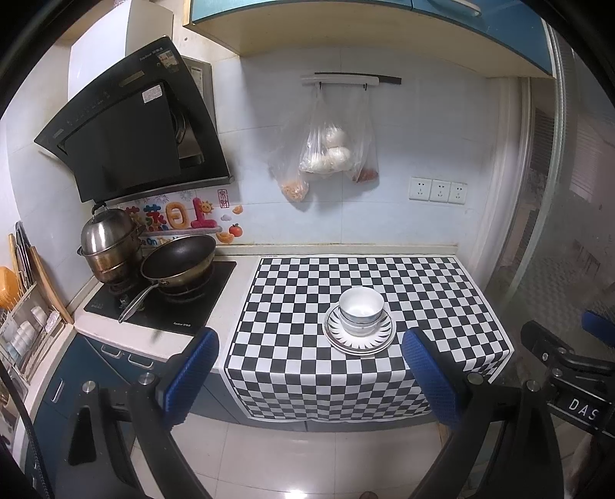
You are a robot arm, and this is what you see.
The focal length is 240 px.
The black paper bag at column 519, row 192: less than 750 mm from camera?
Not in the image.

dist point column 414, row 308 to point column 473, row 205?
~540 mm.

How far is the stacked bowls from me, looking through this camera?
~593 mm.

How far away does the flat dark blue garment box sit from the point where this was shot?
Not found.

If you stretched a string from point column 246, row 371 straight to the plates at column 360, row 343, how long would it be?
~299 mm.

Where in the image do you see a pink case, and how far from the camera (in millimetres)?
No pink case in this image.

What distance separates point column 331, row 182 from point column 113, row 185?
~889 mm.

